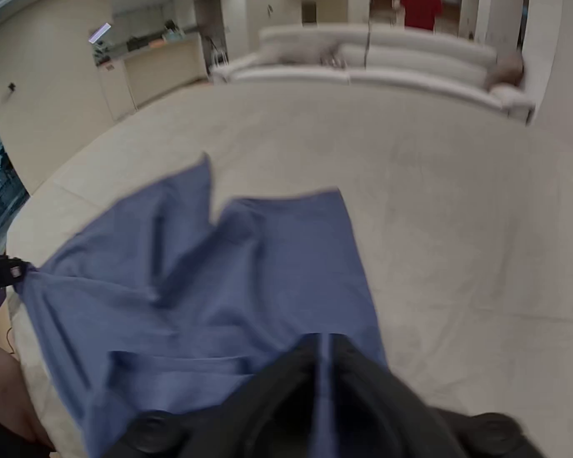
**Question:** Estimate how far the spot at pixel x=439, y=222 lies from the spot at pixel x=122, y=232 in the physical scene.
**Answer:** 0.424 metres

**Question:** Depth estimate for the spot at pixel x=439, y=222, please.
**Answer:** 0.235 metres

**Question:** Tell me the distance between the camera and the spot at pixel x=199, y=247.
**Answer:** 0.254 metres

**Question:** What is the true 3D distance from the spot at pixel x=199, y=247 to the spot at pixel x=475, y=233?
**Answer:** 0.318 metres

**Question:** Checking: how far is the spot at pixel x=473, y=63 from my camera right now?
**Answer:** 1.209 metres

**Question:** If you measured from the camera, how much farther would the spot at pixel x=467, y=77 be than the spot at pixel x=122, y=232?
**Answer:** 0.966 metres

